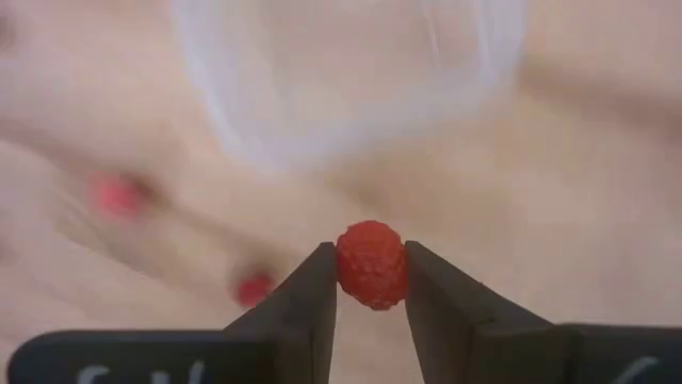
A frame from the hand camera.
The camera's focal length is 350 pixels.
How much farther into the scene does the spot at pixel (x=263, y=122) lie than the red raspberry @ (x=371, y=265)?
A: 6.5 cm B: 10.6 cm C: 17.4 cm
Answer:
B: 10.6 cm
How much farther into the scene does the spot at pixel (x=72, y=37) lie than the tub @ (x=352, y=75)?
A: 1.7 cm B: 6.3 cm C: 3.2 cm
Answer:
C: 3.2 cm
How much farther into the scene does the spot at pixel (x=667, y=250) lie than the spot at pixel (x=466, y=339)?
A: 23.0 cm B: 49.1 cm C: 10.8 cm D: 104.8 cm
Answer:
C: 10.8 cm
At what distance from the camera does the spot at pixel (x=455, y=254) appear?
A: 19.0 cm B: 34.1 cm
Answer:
A: 19.0 cm
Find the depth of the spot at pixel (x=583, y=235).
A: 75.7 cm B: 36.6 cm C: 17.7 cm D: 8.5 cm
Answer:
C: 17.7 cm
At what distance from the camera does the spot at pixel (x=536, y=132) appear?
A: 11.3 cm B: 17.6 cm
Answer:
B: 17.6 cm
